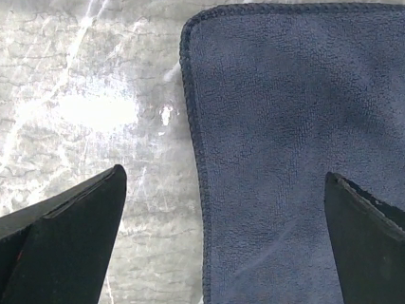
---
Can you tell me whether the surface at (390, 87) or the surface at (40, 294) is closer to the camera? surface at (40, 294)
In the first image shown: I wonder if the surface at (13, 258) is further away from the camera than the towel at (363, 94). Nope.
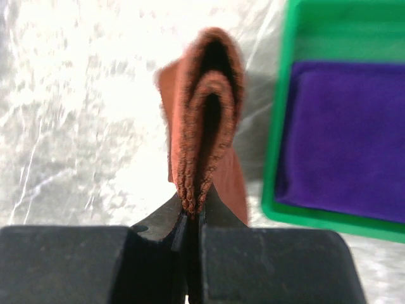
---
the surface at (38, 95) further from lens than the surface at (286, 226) Yep.
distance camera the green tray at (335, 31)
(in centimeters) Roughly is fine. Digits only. 29
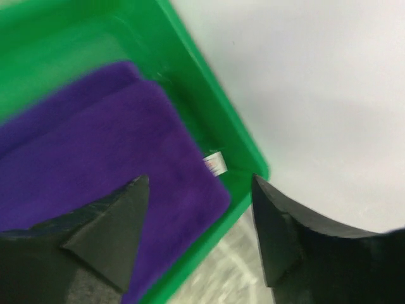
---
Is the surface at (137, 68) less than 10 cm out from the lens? Nope.
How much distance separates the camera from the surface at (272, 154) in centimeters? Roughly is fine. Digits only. 27
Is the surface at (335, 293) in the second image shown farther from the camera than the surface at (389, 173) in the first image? Nope.
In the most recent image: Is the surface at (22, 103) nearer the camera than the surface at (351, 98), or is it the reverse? surface at (351, 98)
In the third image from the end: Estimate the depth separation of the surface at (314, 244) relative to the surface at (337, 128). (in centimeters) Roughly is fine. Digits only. 3
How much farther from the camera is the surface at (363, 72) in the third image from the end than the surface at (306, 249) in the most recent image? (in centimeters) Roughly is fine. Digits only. 12
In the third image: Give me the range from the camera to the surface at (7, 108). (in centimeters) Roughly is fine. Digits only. 21
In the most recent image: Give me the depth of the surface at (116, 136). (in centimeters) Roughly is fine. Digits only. 21
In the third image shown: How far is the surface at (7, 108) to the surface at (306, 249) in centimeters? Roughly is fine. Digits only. 25
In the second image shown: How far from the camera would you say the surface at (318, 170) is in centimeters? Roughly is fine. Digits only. 27
